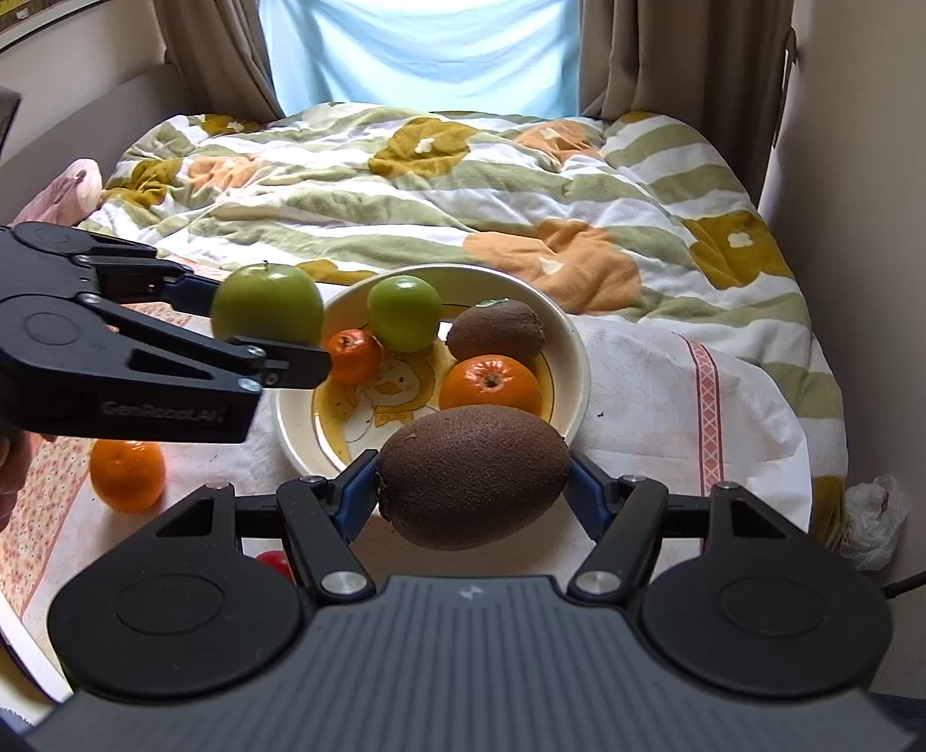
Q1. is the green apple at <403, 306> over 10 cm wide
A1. No

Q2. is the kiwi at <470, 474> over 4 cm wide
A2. Yes

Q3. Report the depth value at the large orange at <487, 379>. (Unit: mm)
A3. I'd say 234 mm.

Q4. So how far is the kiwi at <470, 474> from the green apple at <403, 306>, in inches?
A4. It comes to 7.3 in.

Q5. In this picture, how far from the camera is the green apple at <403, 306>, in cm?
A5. About 28.3 cm.

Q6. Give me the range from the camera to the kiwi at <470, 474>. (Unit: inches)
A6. The camera is 4.5 in from the kiwi at <470, 474>.

